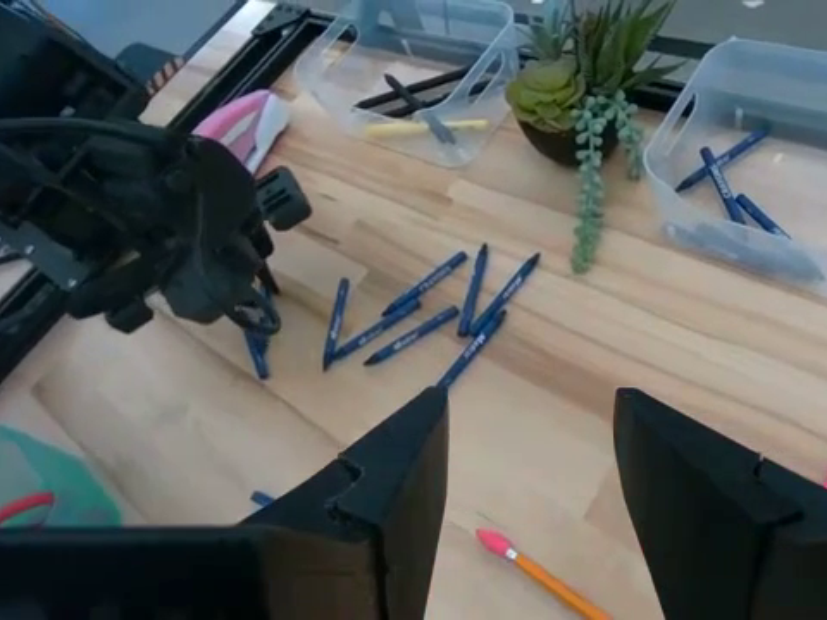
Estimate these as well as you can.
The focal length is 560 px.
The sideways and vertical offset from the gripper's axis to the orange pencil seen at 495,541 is 0.4 cm left and 20.9 cm down.
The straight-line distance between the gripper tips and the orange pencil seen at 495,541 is 28.3 cm.
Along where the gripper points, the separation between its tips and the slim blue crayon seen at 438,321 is 32.9 cm.
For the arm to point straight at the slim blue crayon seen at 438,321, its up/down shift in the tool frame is 11.1 cm down.
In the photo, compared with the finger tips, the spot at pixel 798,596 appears lower.
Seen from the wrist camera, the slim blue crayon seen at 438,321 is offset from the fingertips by 4.9 cm left.
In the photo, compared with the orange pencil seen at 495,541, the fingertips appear higher.
